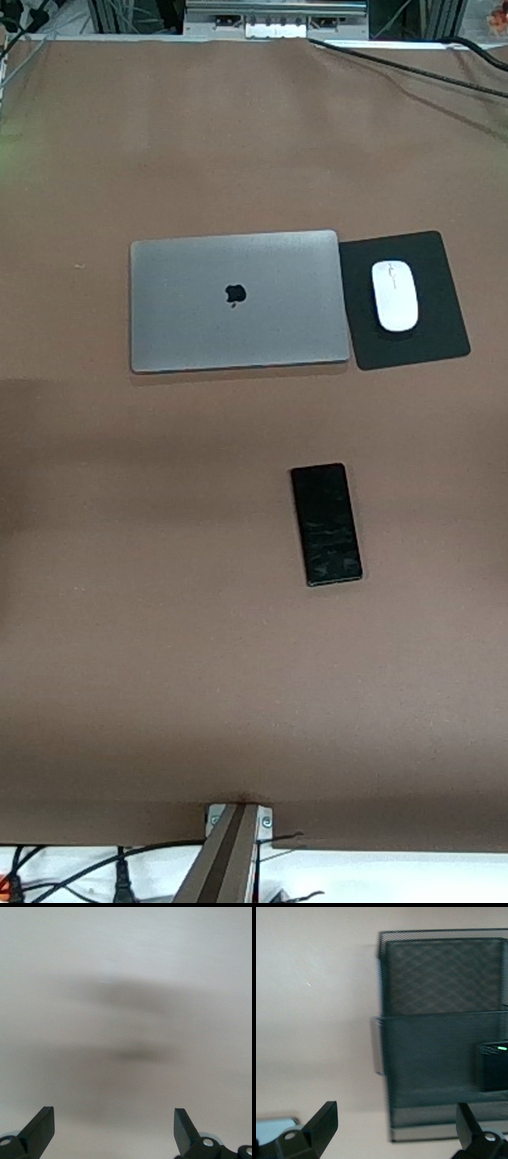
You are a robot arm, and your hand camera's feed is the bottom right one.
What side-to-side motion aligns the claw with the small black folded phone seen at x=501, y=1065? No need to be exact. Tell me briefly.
15cm to the right, roughly.
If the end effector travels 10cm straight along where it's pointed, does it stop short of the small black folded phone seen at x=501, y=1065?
Yes
